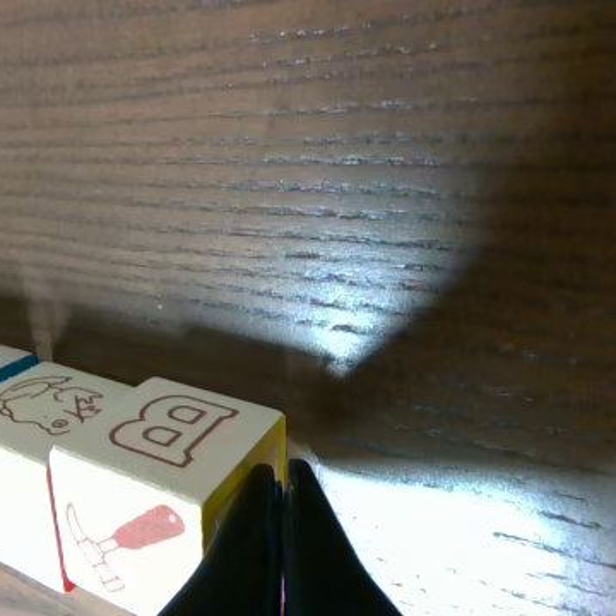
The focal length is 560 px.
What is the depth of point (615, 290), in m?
0.073
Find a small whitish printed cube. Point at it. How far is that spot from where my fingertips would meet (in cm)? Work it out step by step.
Where the fingertips would meet: pixel (269, 509), depth ≈ 9.5 cm
Small whitish printed cube: pixel (148, 476), depth ≈ 8.3 cm
Forward = object depth - fingertip depth = 8.3 - 9.5 = -1.2 cm
Right of the fingertips ≈ -1.8 cm
Down from the fingertips ≈ -0.9 cm
Distance = √(forward² + right² + down²) = √((-1.2)² + (-1.8)² + (-0.9)²) = 2.3 cm
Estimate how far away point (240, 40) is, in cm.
8.5
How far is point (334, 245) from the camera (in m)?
0.088
